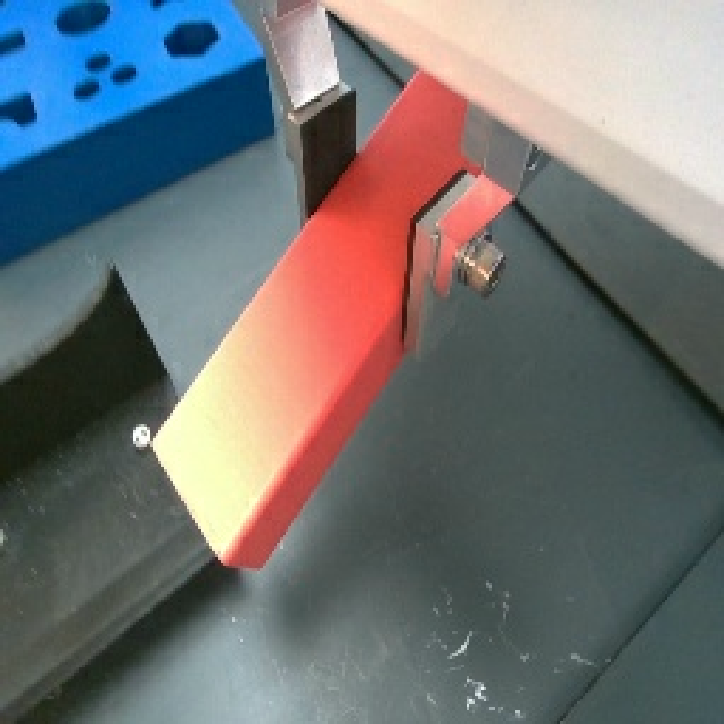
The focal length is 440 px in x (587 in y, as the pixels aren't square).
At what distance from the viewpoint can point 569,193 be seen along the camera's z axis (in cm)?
29.1

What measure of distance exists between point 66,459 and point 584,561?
0.889 feet

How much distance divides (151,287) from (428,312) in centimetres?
23.1

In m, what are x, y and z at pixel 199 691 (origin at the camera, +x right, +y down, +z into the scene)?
(-0.069, 0.110, 0.195)

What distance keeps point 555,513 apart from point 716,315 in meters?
0.125

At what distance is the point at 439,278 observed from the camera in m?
0.118

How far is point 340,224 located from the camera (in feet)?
0.476

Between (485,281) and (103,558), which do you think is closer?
(485,281)

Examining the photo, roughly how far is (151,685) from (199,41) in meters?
0.344

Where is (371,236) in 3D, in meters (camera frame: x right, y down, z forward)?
(0.006, -0.030, 0.141)

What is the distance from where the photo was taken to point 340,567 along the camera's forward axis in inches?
8.54

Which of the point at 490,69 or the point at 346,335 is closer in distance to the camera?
the point at 490,69

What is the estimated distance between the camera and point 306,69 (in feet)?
0.436

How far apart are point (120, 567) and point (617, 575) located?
24.1 centimetres

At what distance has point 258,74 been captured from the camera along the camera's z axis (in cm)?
32.7

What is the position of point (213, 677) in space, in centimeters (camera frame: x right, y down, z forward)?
(-6.3, 10.7, 19.7)

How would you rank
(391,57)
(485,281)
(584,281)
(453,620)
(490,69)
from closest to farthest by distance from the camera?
(490,69)
(485,281)
(453,620)
(584,281)
(391,57)

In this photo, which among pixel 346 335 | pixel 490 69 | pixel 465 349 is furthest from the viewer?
pixel 465 349

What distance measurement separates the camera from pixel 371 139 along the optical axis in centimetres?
15.4

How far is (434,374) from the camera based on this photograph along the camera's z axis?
0.861 ft

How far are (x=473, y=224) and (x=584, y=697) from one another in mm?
164

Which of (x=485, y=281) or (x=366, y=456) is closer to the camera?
(x=485, y=281)

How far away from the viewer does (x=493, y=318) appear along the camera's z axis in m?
0.279
